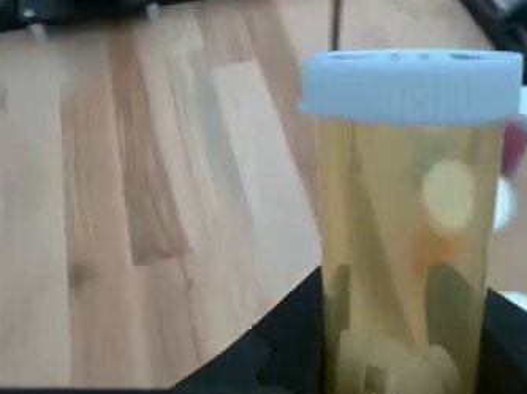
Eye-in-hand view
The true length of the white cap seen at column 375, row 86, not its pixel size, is 0.028 m.
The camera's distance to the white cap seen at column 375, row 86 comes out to 0.064 m.
